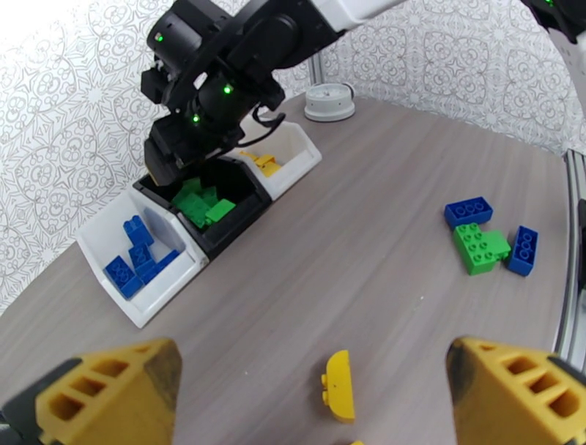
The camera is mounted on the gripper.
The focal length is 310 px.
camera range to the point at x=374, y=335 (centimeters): 27.8
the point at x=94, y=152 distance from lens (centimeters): 46.0
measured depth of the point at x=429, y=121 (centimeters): 60.7
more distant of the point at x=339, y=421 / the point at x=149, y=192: point at x=149, y=192
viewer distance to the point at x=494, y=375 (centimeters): 6.1
